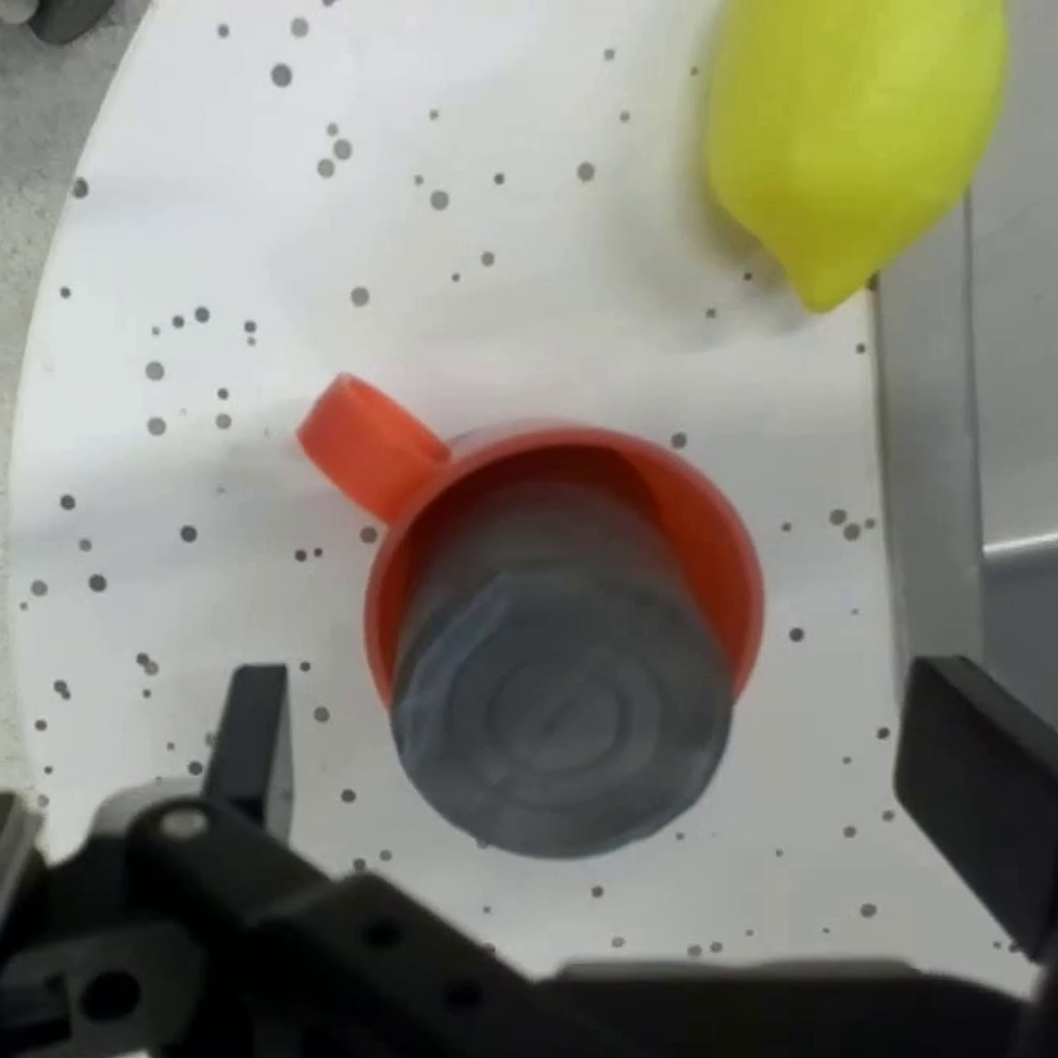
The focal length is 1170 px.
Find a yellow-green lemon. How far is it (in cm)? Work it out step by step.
Location: (845, 134)
Edges: (698, 156), (982, 156)
Size in pixels = 982 − 698 = 284 px
Physical size ≈ 3.8 cm
Distance from the camera = focal length × physical size / size in pixels = 1170 × 3.8 / 284 = 15.7 cm
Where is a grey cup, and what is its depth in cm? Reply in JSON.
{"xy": [556, 711], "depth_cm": 14.4}
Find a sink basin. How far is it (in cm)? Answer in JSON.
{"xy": [931, 478], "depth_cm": 20.4}
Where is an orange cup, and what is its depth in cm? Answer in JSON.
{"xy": [716, 534], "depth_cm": 16.9}
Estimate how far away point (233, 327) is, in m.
0.199
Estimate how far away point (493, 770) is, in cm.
14.8
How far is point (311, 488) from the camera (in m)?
0.208
